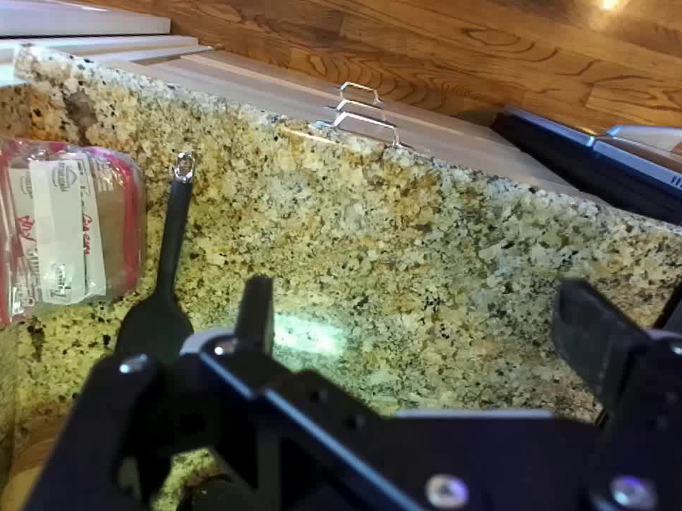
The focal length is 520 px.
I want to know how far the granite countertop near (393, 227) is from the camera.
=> about 59.0 centimetres
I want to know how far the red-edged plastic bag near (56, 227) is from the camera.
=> about 51.0 centimetres
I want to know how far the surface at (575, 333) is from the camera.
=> about 15.0 centimetres
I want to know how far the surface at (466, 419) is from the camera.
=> about 9.7 centimetres
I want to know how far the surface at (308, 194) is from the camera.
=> about 57.5 centimetres
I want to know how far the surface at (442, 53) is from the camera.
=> about 169.2 centimetres
